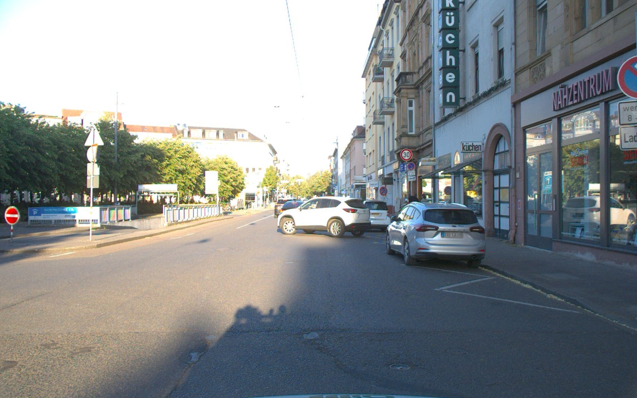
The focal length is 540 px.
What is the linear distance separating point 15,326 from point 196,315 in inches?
82.8

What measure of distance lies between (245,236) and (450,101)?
10.3 m

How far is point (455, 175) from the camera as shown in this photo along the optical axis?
25443 millimetres

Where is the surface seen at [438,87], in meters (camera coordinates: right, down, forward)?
(6.41, -5.67, 28.47)

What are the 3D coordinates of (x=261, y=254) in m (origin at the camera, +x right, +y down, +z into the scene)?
(-1.58, 1.47, 15.02)

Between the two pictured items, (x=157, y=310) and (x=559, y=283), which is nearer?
(x=157, y=310)

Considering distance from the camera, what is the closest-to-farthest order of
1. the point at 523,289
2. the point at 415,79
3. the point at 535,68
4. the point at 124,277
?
the point at 523,289 < the point at 124,277 < the point at 535,68 < the point at 415,79

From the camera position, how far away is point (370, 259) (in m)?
13.8

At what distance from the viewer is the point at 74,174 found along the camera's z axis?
42.7 metres

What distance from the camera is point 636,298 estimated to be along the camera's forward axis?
8103 millimetres

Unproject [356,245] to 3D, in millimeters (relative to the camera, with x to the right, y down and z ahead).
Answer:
(1301, 1512, 18506)

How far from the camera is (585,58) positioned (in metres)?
13.0

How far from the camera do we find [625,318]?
7089 mm

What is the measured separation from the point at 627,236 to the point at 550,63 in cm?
549

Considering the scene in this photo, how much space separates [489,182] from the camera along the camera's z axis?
20.4 m

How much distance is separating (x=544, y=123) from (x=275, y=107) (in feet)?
87.4

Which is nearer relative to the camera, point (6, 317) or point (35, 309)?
point (6, 317)

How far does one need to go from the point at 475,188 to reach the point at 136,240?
47.8 feet

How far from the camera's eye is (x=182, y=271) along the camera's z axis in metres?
11.3

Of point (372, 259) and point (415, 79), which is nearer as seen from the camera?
point (372, 259)

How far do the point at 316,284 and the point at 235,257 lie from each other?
4.81 meters

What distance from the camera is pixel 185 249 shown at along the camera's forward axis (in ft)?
54.4

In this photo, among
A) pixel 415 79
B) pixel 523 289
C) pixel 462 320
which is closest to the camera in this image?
pixel 462 320
